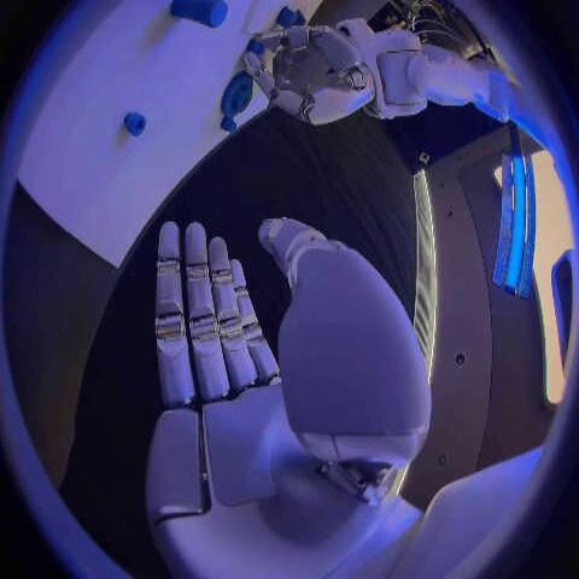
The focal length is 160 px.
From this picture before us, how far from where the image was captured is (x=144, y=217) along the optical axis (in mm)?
154

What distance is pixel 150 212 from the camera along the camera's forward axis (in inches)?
6.36

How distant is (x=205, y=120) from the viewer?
6.07 inches

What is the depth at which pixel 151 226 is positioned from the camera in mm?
173

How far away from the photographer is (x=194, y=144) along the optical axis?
16.9 centimetres
